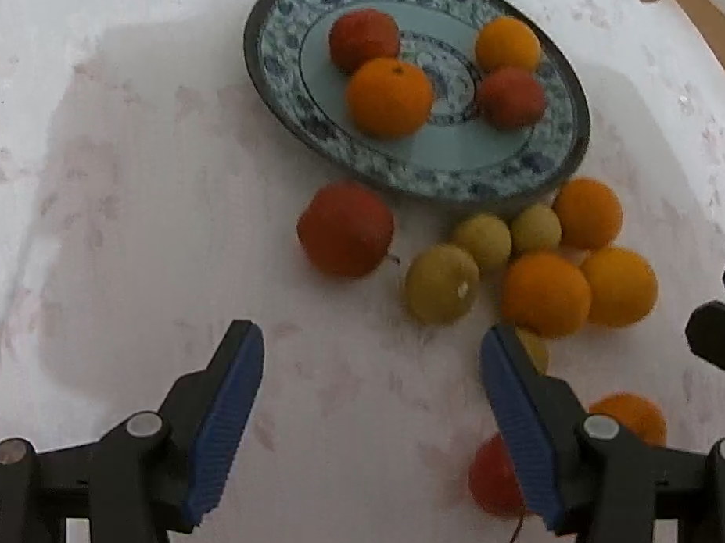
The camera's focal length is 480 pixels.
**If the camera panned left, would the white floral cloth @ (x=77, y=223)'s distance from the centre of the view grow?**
no

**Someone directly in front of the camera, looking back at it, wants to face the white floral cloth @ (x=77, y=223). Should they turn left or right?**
right

